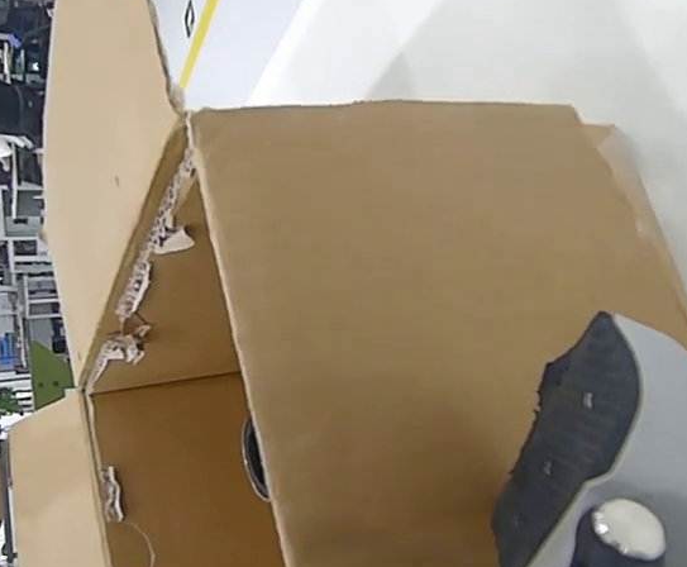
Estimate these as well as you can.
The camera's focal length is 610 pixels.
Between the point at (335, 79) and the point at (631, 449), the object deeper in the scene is the point at (335, 79).
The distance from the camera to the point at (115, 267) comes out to 21.7 centimetres.
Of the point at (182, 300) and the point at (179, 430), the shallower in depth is the point at (182, 300).
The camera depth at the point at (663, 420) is 8.3 centimetres.
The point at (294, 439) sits 12.0 centimetres from the camera.
